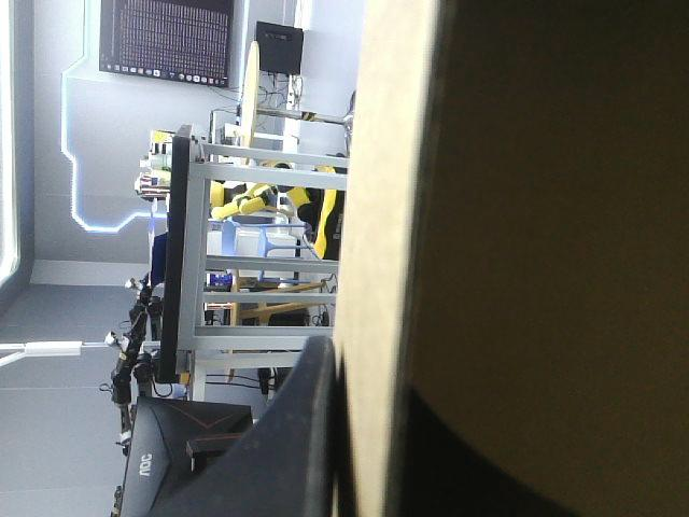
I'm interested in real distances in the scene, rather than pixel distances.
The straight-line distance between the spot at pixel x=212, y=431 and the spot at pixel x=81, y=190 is 5.40 m.
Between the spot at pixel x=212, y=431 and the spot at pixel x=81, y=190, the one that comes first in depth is the spot at pixel x=212, y=431.
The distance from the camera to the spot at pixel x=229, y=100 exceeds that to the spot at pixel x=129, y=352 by 4.36 m.
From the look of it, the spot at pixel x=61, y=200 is 6.30 m from the camera.
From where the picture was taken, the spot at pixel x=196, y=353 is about 2.10 m away.
